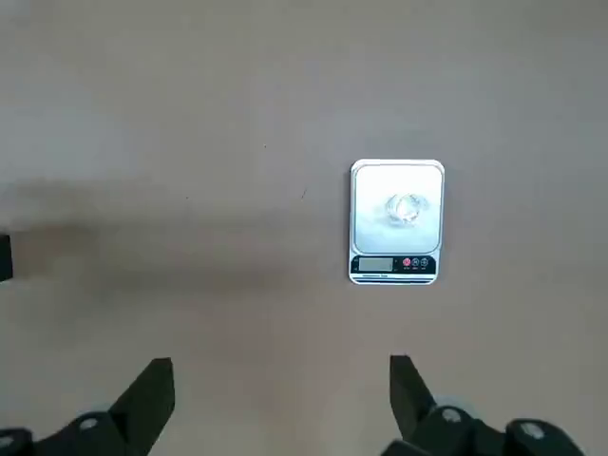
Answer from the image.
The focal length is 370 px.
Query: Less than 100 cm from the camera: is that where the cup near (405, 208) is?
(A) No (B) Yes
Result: B
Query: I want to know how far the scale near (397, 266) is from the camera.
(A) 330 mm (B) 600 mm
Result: B
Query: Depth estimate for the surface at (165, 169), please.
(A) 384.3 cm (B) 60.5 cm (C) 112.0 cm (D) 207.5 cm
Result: B
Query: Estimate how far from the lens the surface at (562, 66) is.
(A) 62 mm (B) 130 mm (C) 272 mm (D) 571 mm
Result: D
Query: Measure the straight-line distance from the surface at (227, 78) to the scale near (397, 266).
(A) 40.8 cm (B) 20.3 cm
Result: A
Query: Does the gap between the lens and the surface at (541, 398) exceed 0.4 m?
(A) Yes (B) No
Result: A
